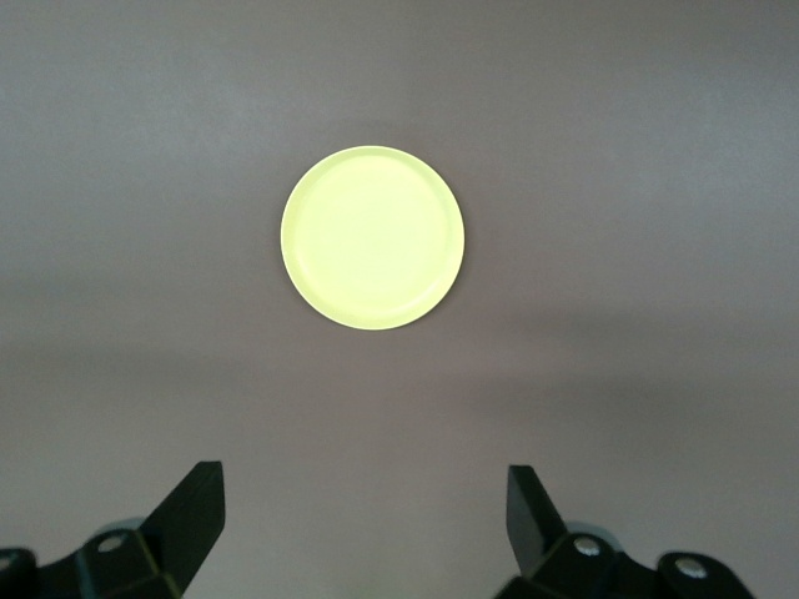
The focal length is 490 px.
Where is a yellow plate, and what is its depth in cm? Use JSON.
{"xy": [371, 237], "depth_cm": 50.3}
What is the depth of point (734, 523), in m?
0.553
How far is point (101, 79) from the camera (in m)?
0.484
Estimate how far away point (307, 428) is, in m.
0.549
